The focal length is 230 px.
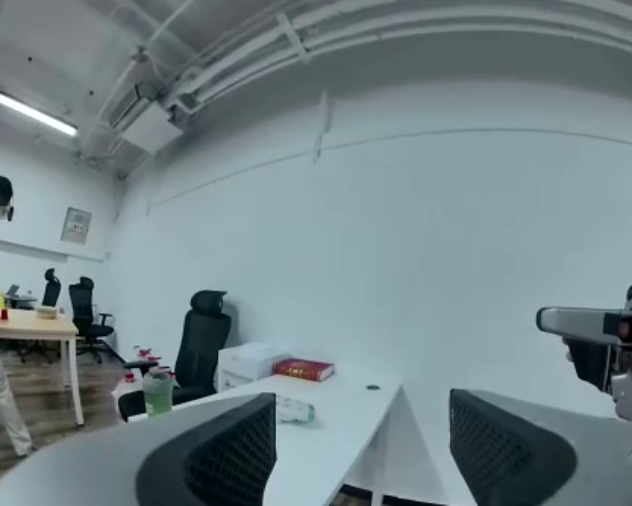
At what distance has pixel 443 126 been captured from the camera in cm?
117.5

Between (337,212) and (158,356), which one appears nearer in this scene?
(337,212)

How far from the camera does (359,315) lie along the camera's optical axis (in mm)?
1167

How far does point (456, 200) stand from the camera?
1043mm

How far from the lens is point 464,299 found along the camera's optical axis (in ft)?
3.012

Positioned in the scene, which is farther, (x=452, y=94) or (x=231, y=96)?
(x=231, y=96)

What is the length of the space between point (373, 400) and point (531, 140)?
1599mm

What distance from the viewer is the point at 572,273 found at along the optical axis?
2.187 feet

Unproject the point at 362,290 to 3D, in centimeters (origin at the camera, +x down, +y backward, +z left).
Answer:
(19.7, -119.2, -24.6)

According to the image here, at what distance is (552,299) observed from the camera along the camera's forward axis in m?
0.697

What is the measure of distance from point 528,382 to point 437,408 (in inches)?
18.21

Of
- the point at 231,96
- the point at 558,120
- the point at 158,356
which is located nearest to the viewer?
the point at 558,120

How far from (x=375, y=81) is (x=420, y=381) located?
6.736 feet

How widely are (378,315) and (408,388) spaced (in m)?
0.405

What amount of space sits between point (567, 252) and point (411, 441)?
1251 mm

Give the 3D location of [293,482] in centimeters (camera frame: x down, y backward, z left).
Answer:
(47.8, -35.8, 7.6)

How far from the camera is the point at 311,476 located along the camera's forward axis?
1.238 feet

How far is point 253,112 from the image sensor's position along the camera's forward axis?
2166 millimetres

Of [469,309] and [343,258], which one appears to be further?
[343,258]

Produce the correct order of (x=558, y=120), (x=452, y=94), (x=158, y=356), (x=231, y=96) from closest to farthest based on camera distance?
(x=558, y=120) → (x=452, y=94) → (x=158, y=356) → (x=231, y=96)

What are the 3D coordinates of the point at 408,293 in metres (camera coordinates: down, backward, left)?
(0.198, -1.065, -0.455)

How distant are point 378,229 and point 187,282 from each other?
5.798ft

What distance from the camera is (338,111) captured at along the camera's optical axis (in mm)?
1620
